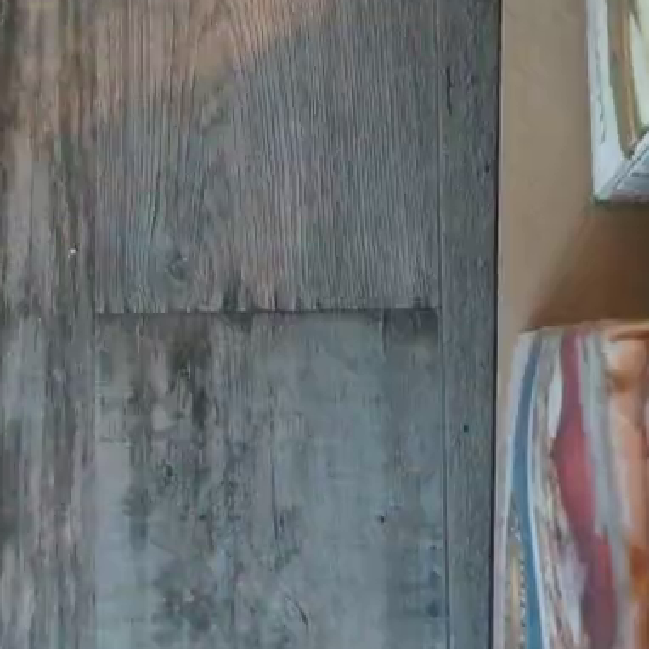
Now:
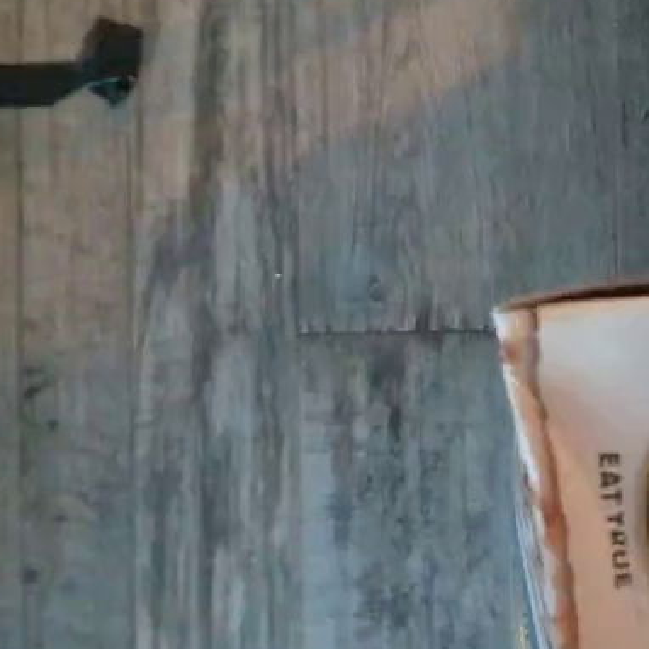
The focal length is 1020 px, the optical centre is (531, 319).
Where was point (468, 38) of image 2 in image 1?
out of view
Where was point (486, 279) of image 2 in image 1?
[299, 254]
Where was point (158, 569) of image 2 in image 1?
out of view
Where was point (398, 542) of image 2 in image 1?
[200, 540]
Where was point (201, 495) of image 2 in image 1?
out of view
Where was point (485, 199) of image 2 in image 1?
[298, 170]
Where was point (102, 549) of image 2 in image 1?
out of view
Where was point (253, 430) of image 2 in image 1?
[45, 418]
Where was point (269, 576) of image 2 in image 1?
[60, 576]
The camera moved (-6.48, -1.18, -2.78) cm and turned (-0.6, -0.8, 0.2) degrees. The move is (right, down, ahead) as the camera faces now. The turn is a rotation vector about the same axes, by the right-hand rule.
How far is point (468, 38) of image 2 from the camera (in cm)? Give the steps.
Same point in image 1: out of view, so can't triangulate
Depth ≈ 42.4 cm
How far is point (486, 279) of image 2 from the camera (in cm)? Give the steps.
Same point in image 1: (299, 254)
Lens distortion: small
With the camera's turn undone = (299, 254) rotated by (0.6, 0.8, -0.2) degrees = (314, 244)
Shift in x = 314 - 486 = -172 px
Pixels from centre = 314 - 531 = -217 px
Depth = (focal length · move right - pixels from centre · move ahead) / shift = (1020 · (-6.48) - (-217) · (-2.78)) / (-172) = (-6609.6 - 603.26) / (-172) = -7212.86 / (-172) = 41.9 cm
